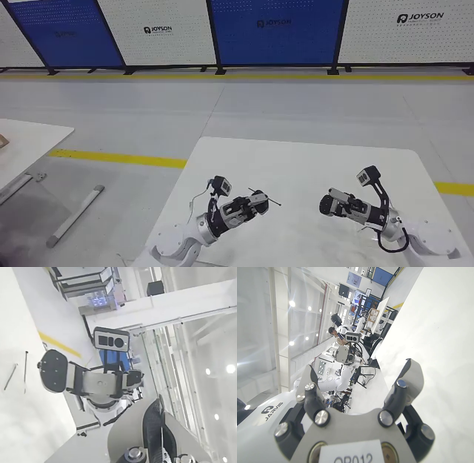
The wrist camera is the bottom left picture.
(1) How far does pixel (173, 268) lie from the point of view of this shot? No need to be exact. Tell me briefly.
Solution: Around 5.3 m.
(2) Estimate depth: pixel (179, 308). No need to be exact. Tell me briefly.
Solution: Close to 3.7 m.
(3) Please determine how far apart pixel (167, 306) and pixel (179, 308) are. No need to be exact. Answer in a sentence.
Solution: My estimate is 0.2 m.
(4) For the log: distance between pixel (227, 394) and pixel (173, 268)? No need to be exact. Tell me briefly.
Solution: Somewhere around 3.5 m.
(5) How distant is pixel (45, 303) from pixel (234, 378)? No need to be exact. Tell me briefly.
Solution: Best guess: 3.6 m.
